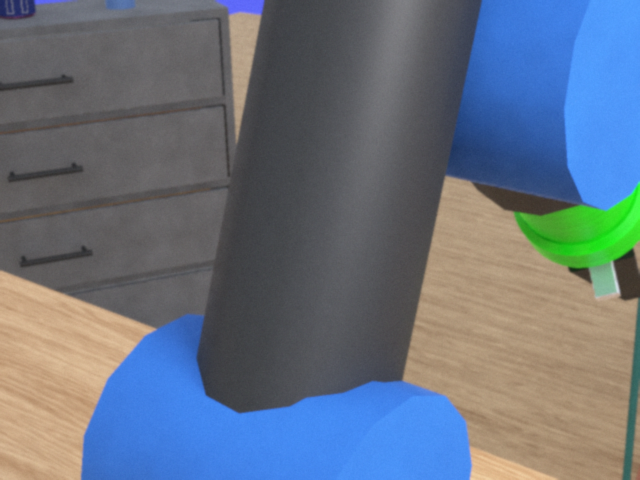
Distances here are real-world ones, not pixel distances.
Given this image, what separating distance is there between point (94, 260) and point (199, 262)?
0.659ft

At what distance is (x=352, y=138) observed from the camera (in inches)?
14.83

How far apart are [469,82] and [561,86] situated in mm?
37

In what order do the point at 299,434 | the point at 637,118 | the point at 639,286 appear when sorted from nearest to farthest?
the point at 299,434
the point at 637,118
the point at 639,286

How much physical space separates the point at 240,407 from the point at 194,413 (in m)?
0.02

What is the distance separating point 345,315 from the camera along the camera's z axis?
385 mm

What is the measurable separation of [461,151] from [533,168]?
0.03 metres

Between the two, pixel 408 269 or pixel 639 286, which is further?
pixel 639 286

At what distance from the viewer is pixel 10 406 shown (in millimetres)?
819

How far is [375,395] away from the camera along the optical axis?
1.267 ft

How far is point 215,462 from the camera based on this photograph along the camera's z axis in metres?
0.39

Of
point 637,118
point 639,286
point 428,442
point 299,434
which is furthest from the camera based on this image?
point 639,286

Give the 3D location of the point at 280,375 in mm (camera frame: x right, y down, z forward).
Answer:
(-14, 47, 386)

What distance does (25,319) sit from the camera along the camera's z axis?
3.137 feet

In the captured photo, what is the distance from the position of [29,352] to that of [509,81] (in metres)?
0.60

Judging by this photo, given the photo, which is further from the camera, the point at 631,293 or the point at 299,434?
the point at 631,293

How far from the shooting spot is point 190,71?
77.65 inches

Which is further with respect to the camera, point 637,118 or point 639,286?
point 639,286

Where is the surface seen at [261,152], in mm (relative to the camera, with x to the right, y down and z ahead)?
(-21, -31, 390)

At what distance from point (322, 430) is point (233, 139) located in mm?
1713

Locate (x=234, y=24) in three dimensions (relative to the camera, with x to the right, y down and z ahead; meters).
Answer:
(-0.467, -1.177, 6.053)

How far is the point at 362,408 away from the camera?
37.8 cm

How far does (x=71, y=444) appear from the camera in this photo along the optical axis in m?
0.77
